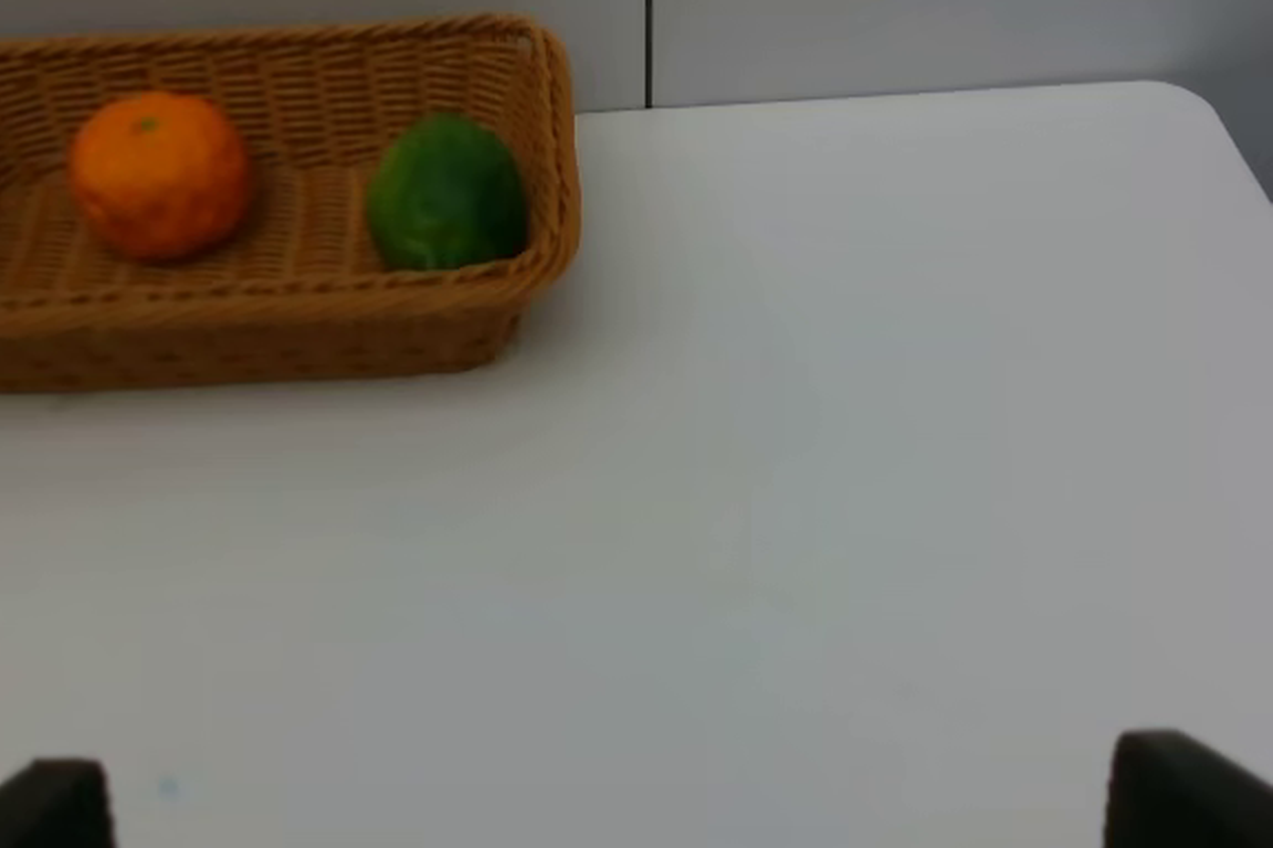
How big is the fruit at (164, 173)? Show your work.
Real size ≈ 7.2 cm
Edges: (77, 203), (245, 147)
Apparent size = √((245 − 77)² + (203 − 147)²) = 177 px
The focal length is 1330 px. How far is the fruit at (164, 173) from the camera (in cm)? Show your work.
Depth = focal length × real size ÷ apparent size = 1330 × 7.2 ÷ 177 = 54.1 cm
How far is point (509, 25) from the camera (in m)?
0.60
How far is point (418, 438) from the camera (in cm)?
51.6
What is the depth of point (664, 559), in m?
0.47
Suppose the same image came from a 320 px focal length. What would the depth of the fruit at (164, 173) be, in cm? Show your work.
Depth = focal length × real size ÷ apparent size = 320 × 7.2 ÷ 177 = 13.0 cm
